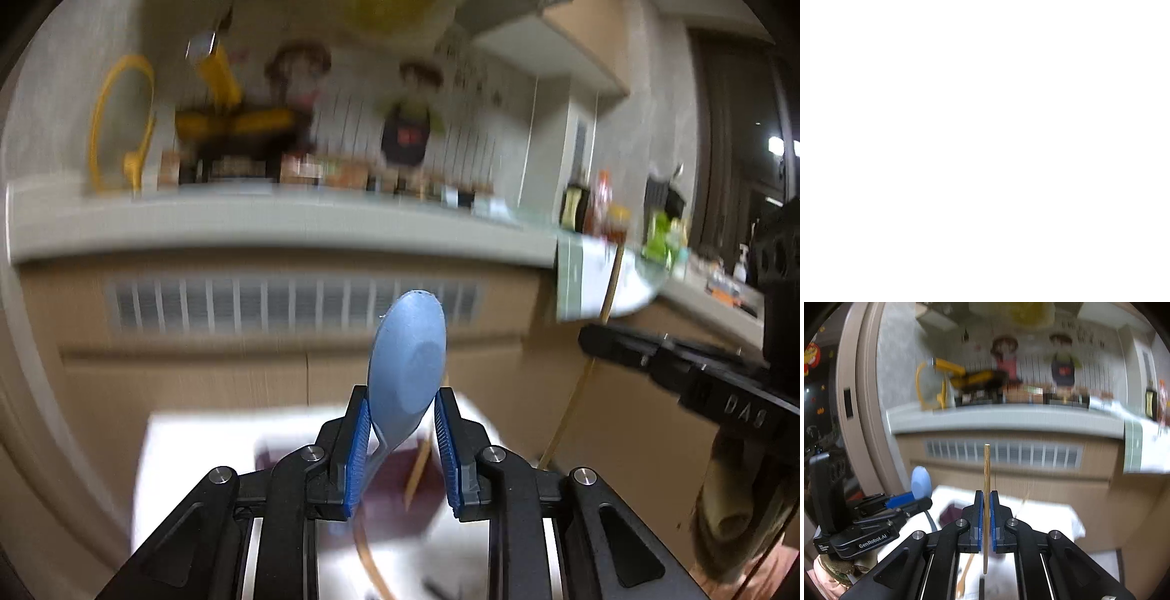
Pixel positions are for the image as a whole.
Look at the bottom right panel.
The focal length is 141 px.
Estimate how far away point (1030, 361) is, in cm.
73.2
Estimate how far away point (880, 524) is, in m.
0.092
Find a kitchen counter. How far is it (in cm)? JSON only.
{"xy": [1005, 419], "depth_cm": 37.9}
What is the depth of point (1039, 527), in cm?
37.9
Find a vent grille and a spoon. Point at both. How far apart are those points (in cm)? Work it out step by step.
Vent grille: pixel (1005, 454), depth ≈ 45.2 cm
Spoon: pixel (921, 482), depth ≈ 15.8 cm
Offset across the image ≈ 14.8 cm
Depth offset = 45.2 − 15.8 = 29.4 cm
Total distance = √(offset across the image² + depth offset²) = √(14.8² + 29.4²) = 32.9 cm
